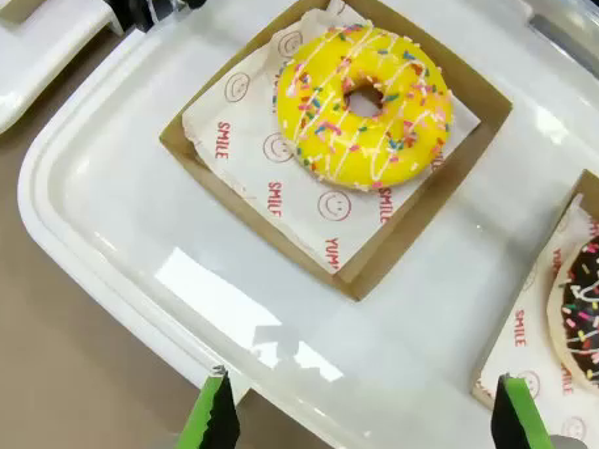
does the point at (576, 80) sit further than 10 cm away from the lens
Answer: Yes
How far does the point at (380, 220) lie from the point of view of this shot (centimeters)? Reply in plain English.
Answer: I'd estimate 25.7 cm.
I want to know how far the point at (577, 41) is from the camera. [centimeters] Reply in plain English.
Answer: Estimated at 26.7 cm.
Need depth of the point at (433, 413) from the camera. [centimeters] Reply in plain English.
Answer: Depth: 23.5 cm.
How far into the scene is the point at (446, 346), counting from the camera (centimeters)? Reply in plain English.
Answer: It's 24.3 cm away.
